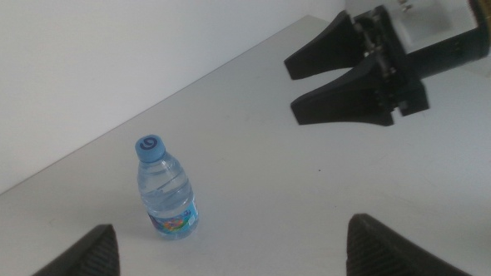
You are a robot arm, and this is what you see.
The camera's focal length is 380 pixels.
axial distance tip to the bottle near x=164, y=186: 304 millimeters.
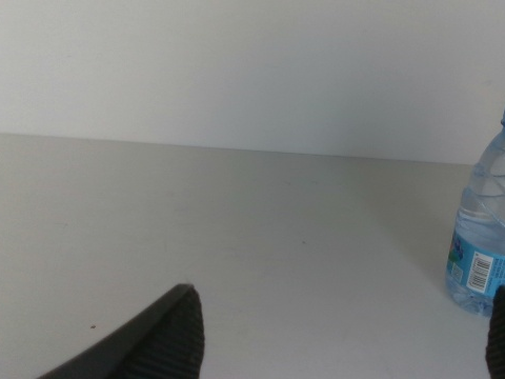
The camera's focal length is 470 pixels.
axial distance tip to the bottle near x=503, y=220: 208 millimeters.
